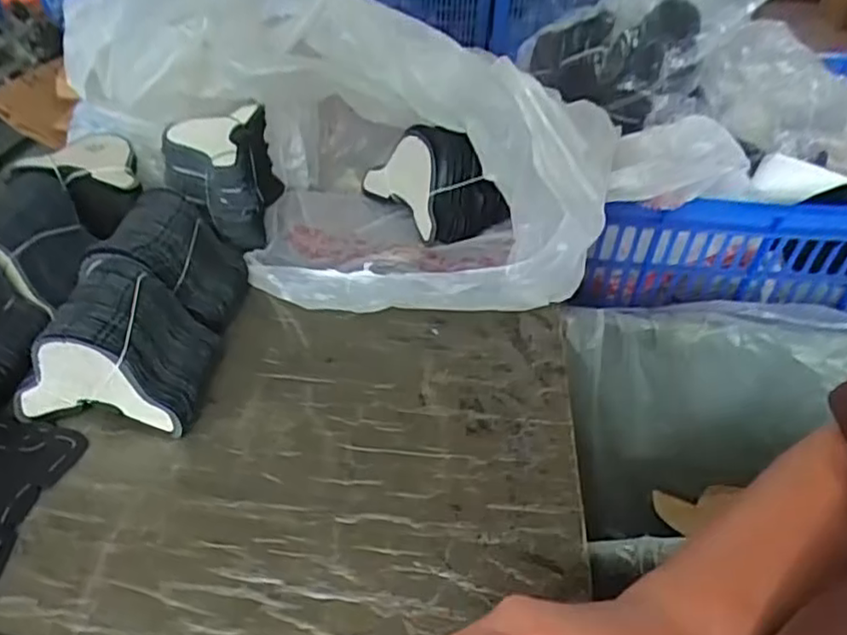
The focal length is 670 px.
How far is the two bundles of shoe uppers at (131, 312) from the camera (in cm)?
57.7
